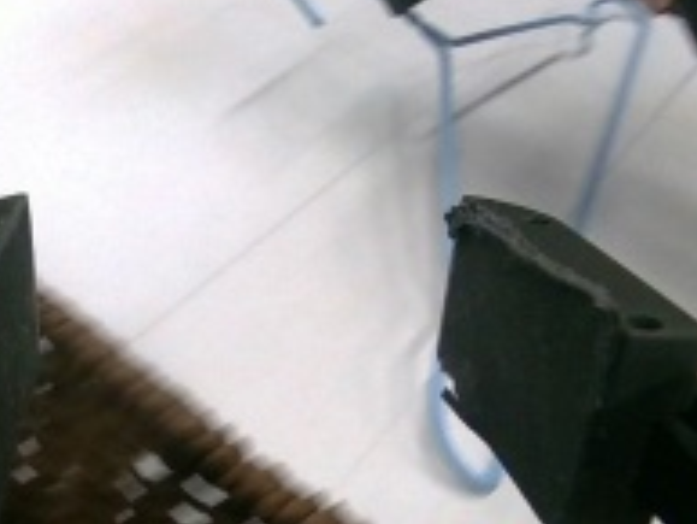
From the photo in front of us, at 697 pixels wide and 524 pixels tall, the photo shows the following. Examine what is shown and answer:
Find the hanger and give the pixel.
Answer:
(511, 56)

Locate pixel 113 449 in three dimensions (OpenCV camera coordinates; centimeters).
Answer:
(-4.7, 3.7, 14.9)

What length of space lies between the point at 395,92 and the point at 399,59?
32 mm

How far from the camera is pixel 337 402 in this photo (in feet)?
0.949

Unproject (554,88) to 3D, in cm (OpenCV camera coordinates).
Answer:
(11.2, -9.7, 48.2)

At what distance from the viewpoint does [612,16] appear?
0.559 metres

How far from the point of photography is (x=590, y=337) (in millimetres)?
88

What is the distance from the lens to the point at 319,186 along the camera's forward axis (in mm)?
371

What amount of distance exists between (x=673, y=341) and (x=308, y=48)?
0.392 m

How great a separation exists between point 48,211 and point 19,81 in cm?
9.3

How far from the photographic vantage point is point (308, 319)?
1.027 feet

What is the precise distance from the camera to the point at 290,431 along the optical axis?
0.274 metres

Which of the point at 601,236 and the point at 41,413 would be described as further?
the point at 601,236

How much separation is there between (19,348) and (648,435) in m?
0.074

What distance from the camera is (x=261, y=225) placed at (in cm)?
34.3

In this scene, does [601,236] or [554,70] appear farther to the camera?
[554,70]

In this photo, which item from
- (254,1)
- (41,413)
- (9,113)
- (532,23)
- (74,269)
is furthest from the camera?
(532,23)

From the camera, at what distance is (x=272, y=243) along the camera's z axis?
0.337 metres
